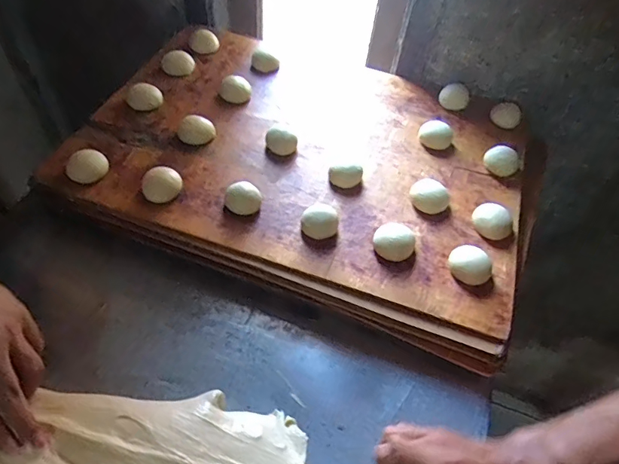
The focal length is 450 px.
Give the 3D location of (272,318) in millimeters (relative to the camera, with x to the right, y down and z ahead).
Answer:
(-42, 100, 519)

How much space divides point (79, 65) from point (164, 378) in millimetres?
902

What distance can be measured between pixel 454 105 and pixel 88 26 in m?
0.81

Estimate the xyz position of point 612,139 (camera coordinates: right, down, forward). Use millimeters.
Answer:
(497, -151, 734)

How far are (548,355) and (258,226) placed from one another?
994 millimetres

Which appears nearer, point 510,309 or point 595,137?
point 510,309

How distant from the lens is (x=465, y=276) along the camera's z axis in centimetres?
51.0

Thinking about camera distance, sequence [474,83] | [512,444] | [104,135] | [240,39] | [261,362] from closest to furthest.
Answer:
[512,444]
[261,362]
[104,135]
[474,83]
[240,39]

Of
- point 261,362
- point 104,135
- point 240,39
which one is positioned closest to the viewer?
point 261,362

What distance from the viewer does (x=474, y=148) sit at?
662 millimetres

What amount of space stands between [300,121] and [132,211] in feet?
0.89

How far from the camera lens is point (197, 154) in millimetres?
611

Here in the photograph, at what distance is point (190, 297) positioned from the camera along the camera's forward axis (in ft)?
1.71

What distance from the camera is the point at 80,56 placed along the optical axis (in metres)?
1.05

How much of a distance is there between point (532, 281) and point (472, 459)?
2.347 ft

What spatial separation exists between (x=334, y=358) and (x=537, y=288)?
72.0cm

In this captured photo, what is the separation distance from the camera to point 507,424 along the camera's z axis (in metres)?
1.30

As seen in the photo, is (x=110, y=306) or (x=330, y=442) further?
(x=110, y=306)

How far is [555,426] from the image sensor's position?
39.3 cm

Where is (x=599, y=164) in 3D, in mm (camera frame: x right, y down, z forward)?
(501, -116, 774)

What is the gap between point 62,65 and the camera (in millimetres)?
1078

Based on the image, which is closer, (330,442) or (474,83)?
(330,442)

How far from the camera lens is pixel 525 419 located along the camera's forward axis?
1.32m
